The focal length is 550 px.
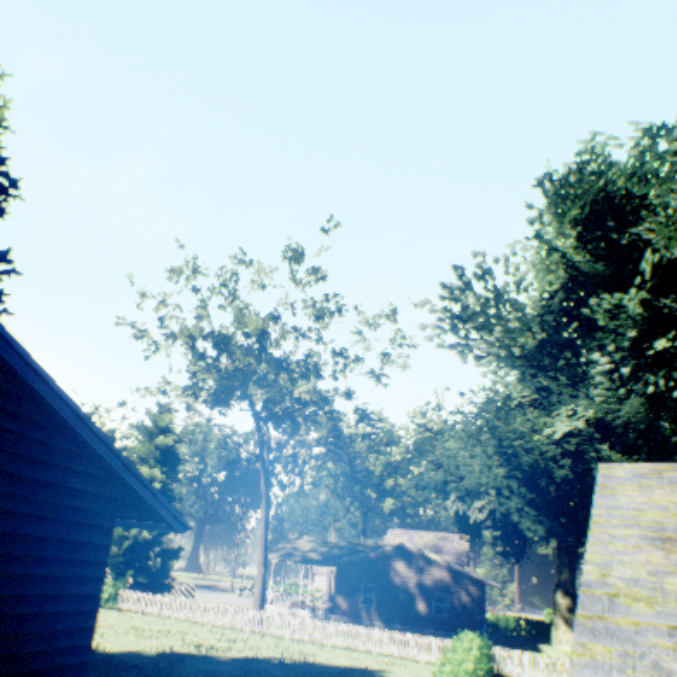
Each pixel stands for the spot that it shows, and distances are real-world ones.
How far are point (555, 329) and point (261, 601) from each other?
24.0m

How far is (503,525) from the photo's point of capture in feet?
153

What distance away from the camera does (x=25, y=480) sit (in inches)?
242

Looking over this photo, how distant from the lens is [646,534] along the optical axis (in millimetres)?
4223

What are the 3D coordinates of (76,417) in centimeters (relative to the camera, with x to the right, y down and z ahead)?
(-326, 98, 642)

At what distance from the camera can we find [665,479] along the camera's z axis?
6.54 metres

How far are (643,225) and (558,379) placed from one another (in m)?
5.08

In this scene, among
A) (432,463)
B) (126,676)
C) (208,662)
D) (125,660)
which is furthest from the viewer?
(432,463)

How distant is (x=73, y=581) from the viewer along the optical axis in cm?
676

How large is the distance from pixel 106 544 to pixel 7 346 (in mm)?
3553

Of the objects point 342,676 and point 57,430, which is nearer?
point 57,430

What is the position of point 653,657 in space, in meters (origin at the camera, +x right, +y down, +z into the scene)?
(1.29, 1.33, 2.30)

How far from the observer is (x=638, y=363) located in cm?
1515

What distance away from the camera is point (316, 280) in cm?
3292

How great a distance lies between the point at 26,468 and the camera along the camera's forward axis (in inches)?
244

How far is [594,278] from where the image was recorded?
19.0 metres

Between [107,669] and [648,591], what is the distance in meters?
19.0

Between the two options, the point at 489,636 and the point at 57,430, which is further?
the point at 489,636

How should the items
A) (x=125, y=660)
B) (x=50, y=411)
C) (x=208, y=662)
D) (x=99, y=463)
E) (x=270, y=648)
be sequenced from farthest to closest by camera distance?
(x=270, y=648), (x=208, y=662), (x=125, y=660), (x=99, y=463), (x=50, y=411)

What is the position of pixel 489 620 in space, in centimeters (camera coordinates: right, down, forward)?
(1566, 2991, 5702)

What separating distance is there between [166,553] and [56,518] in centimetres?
3946

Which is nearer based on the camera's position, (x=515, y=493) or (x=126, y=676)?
(x=126, y=676)

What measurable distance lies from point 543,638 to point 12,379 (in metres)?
62.6
